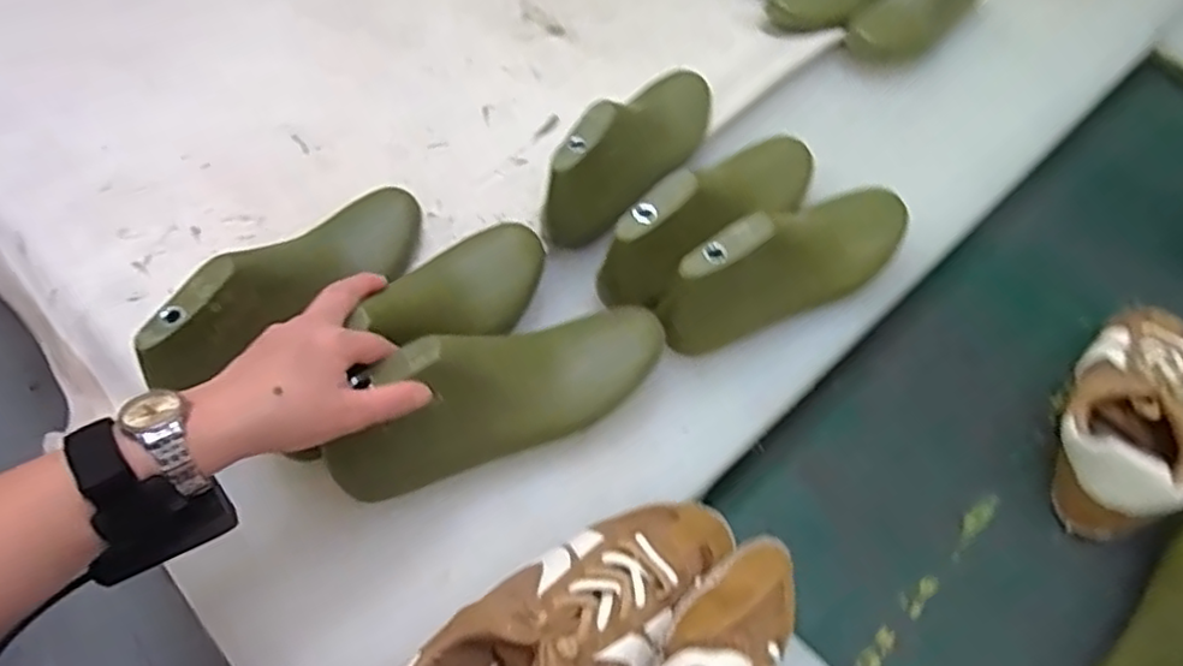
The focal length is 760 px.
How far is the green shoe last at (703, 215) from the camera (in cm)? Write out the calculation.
Edges: (597, 291), (808, 148)
Physical size ≈ 20.4 cm
Size in pixels = sqrt((808 - 597)^2 + (291 - 148)^2) = 255 px
Depth = focal length * physical size / size in pixels = 760 * 20.4 / 255 = 60.8 cm
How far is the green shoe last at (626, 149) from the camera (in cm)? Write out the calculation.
Edges: (542, 224), (704, 78)
Physical size ≈ 18.9 cm
Size in pixels = sqrt((704 - 542)^2 + (224 - 78)^2) = 218 px
Depth = focal length * physical size / size in pixels = 760 * 18.9 / 218 = 65.9 cm
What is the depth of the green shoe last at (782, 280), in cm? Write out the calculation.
Edges: (656, 313), (906, 211)
Physical size ≈ 20.6 cm
Size in pixels = sqrt((906 - 656)^2 + (313 - 211)^2) = 270 px
Depth = focal length * physical size / size in pixels = 760 * 20.6 / 270 = 58.0 cm
